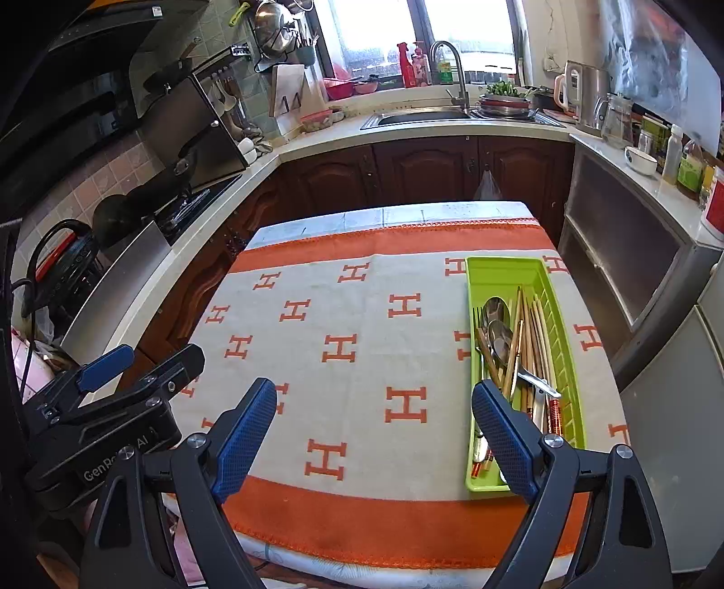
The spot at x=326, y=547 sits 0.200 meters from the camera.
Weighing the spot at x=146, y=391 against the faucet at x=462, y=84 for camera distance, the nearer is the spot at x=146, y=391.
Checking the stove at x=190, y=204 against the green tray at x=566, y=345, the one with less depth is the green tray.
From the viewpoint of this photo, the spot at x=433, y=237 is 0.496 meters away.
